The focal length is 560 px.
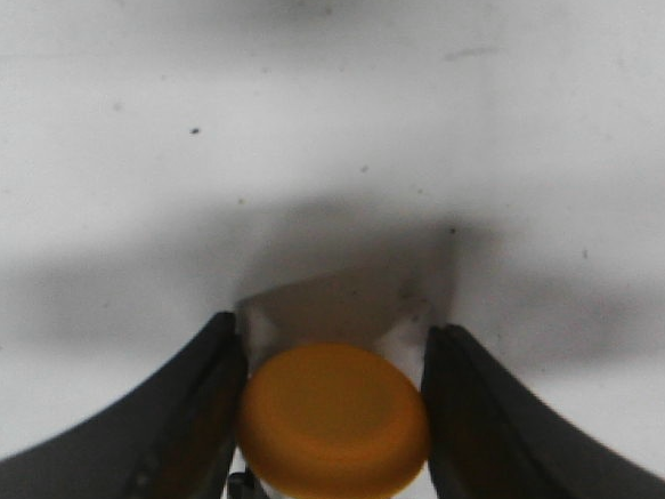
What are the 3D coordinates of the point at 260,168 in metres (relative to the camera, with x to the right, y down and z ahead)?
(-0.014, -0.016, 0.110)

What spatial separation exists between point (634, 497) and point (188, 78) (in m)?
0.093

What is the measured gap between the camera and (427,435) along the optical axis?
0.108m

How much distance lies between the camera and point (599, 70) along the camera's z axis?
0.348 ft

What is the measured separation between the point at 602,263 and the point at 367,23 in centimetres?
7.3

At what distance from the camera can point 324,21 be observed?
0.327 feet

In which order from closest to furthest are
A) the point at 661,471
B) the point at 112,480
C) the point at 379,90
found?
the point at 112,480 < the point at 379,90 < the point at 661,471

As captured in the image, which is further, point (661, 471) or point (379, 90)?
point (661, 471)

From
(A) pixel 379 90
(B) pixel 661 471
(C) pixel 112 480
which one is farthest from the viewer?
(B) pixel 661 471

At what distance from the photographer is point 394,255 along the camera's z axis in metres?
0.120

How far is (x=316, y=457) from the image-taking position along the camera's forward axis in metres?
0.098

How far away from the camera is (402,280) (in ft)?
0.404

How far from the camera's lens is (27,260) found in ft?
0.379

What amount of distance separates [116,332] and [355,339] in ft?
0.172

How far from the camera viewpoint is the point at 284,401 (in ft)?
0.348

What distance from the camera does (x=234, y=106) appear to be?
105 mm

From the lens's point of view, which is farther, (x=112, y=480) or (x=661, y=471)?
(x=661, y=471)

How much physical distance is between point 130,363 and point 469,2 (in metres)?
0.102

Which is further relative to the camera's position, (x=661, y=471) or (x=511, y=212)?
(x=661, y=471)

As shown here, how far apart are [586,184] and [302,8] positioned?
0.221 ft

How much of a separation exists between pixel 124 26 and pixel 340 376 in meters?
0.076

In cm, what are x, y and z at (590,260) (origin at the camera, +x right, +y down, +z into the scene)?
(5.7, 0.3, 12.4)

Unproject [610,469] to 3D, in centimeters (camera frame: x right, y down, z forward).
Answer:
(3.5, 2.7, 7.0)
